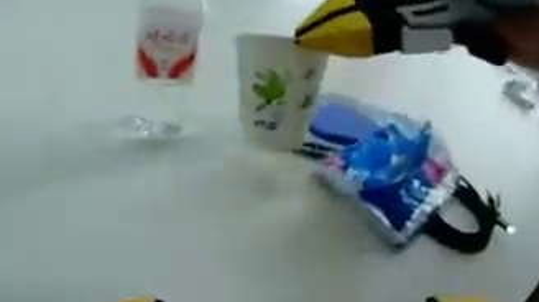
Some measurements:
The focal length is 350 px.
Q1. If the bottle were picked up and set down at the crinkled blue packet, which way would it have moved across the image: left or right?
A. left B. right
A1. B

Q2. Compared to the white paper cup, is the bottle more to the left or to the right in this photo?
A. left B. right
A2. A

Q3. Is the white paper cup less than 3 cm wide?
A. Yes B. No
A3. B

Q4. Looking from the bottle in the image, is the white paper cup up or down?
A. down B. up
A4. A

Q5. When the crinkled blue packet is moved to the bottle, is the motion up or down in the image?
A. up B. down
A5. A

